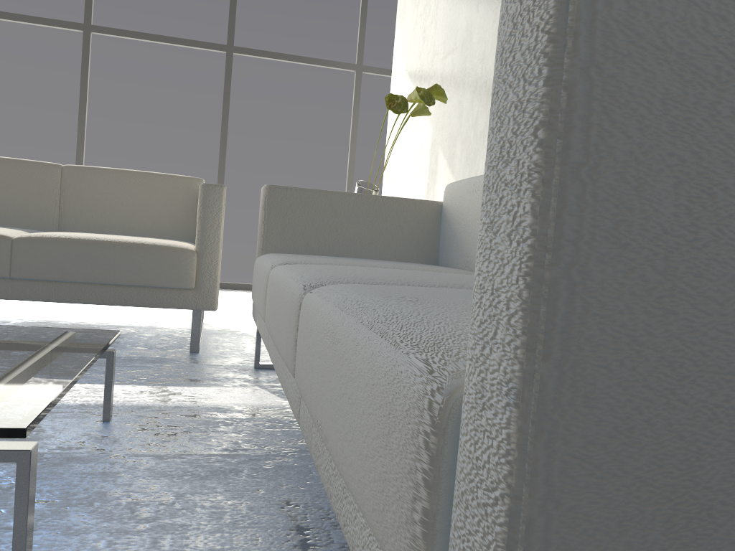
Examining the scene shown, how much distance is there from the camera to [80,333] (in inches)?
52.9

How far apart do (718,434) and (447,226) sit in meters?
1.78

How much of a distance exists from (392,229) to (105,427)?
1103 millimetres

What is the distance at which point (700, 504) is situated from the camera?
0.97 ft

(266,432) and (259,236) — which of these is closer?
(266,432)

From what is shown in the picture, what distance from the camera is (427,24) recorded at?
321 cm

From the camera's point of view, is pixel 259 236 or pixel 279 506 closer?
pixel 279 506

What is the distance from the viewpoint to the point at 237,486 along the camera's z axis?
109 cm

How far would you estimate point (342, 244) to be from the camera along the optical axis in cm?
207

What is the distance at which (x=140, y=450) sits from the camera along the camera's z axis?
1216 mm

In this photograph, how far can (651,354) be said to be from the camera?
285mm

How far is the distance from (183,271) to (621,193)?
6.65ft

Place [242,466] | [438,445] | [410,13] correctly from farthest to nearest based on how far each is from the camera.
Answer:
[410,13] → [242,466] → [438,445]

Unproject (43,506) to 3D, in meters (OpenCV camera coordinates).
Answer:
(-0.48, 0.34, 0.95)

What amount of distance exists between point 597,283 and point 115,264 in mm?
2058

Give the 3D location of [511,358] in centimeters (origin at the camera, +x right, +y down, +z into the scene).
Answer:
(6, 4, 28)

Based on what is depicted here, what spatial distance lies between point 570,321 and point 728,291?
0.26ft

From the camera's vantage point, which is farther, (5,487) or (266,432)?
(266,432)

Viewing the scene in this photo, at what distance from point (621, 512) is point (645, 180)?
0.49 ft

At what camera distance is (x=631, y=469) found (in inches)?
11.3

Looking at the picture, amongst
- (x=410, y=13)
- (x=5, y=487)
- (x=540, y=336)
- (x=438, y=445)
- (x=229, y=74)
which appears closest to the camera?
(x=540, y=336)

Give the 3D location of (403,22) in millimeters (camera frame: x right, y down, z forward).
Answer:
(208, -1453, 3654)

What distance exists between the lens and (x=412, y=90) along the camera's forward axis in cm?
339
